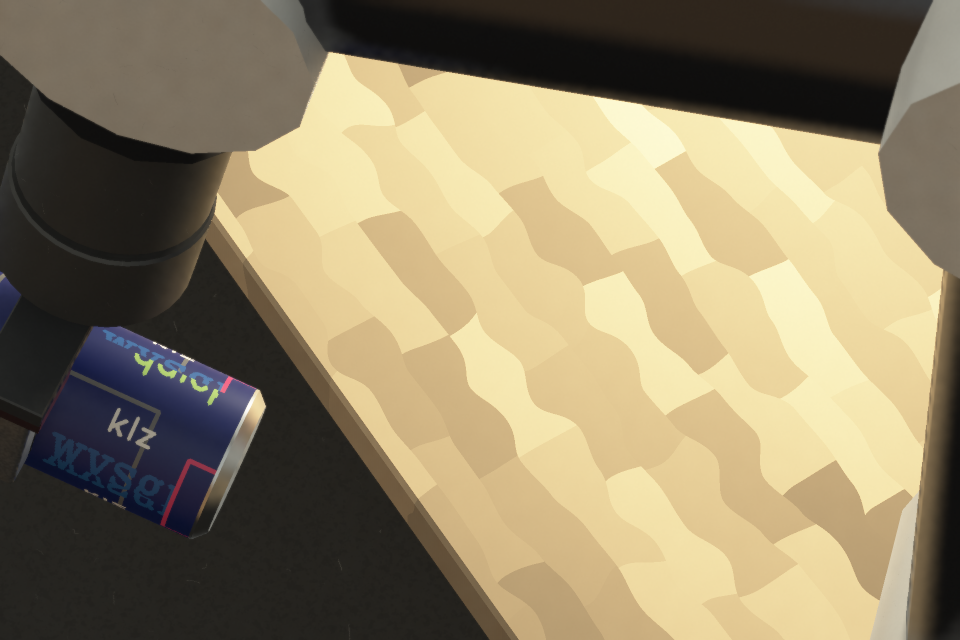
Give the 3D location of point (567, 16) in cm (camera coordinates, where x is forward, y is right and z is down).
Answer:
(71.6, 2.1, -7.2)

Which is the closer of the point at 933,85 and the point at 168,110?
the point at 933,85

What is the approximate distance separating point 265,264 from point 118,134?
0.426m

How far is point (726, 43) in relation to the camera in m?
0.696

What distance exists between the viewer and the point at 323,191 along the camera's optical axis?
4.145 feet

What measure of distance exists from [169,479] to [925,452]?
24.9cm

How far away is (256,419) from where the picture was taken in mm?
969

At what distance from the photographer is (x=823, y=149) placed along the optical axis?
1275 mm

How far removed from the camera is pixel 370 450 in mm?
1209

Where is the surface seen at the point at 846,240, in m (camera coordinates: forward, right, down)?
(1.251, 0.151, -0.033)

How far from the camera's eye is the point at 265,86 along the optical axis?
780 millimetres

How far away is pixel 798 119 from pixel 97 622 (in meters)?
1.330

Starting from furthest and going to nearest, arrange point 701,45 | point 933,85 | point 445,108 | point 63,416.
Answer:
point 445,108 > point 63,416 > point 701,45 > point 933,85

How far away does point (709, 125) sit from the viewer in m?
1.281

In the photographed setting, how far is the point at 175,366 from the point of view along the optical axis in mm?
969

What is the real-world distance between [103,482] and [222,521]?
41.44 inches

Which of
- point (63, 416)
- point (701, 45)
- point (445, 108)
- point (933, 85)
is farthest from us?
point (445, 108)

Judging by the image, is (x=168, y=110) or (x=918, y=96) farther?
(x=168, y=110)

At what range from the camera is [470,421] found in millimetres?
1205

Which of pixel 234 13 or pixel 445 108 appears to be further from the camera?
pixel 445 108

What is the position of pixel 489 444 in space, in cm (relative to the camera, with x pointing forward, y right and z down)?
(120.0, 0.4, 4.9)

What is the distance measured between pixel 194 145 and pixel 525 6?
130 mm

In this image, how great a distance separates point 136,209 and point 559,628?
35.4 cm
